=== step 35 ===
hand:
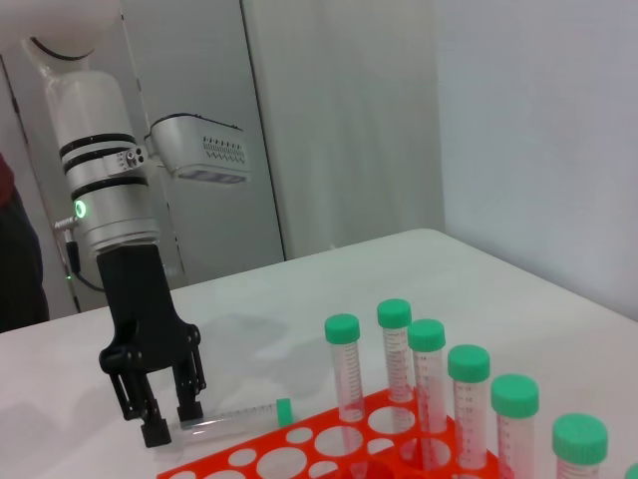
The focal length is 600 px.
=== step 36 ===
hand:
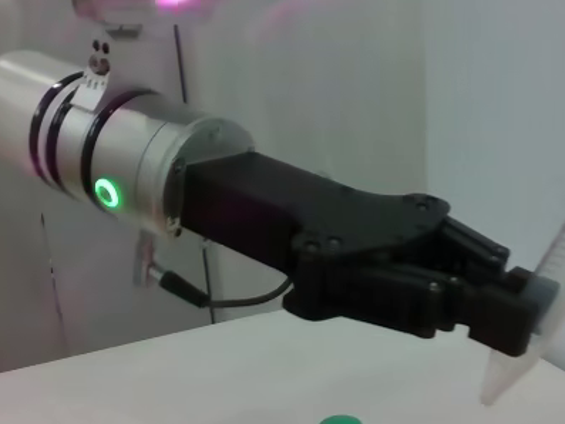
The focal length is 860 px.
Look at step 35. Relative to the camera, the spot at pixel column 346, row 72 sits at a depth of 136.4 cm.
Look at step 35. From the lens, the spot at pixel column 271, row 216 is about 210.6 cm away.
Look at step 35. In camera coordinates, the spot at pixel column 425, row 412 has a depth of 30.2 cm.
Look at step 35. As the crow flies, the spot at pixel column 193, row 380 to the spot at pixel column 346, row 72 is 101.7 cm.
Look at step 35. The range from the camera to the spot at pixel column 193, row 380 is 48.7 cm.
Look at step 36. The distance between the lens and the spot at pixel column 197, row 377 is 71.2 cm.
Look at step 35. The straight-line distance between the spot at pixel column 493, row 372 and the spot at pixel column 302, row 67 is 122.3 cm.
